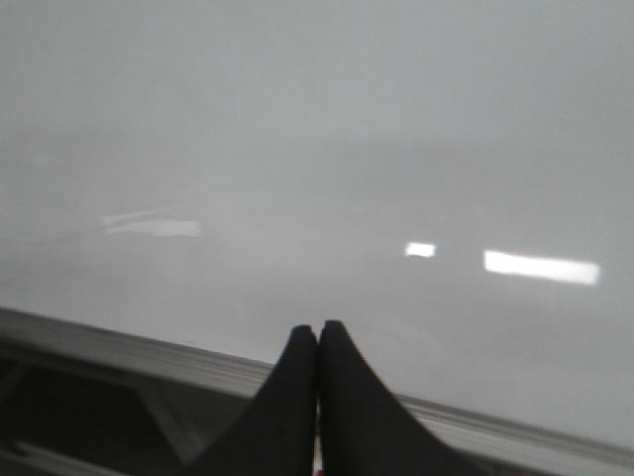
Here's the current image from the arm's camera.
How far into the scene is pixel (615, 340), counting from the camera?
A) 0.123 m
B) 0.211 m
B)
Would you say pixel (312, 400) sits under 0.2 m away from the camera?
A) Yes
B) No
A)
Distance of pixel (505, 208) from the lens?
A) 0.222 m
B) 0.152 m
A)
Depth to pixel (369, 132), please.
A) 0.495 m
B) 0.238 m
B)
What distance is pixel (286, 102) from the camera at?
A) 0.250 m
B) 0.131 m
A)
